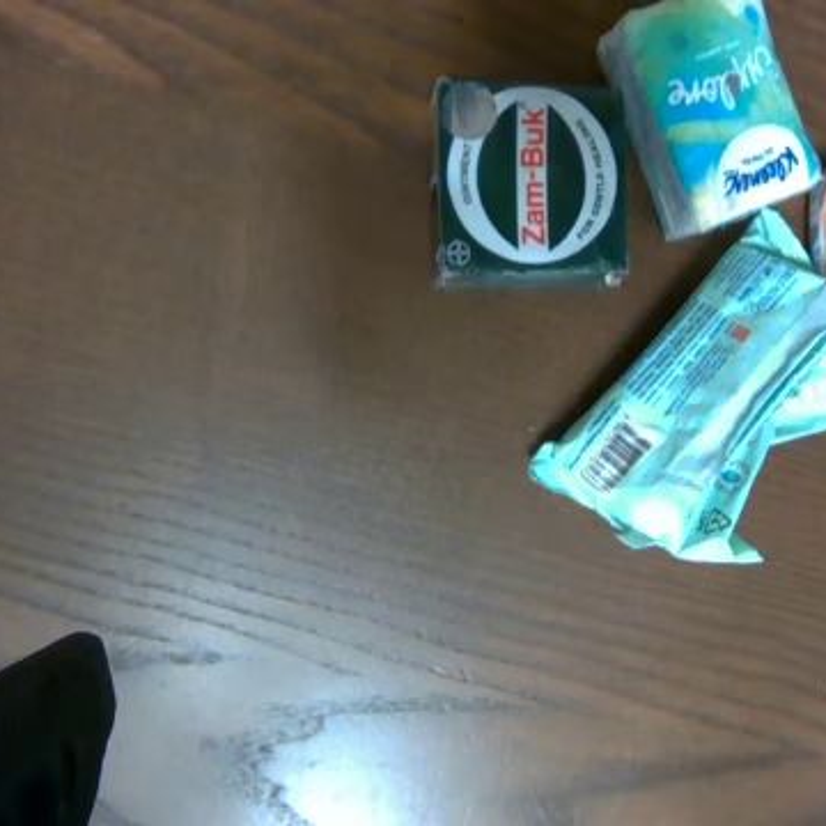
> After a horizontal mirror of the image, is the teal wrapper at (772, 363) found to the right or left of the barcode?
left
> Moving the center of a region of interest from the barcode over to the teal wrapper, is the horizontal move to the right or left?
right
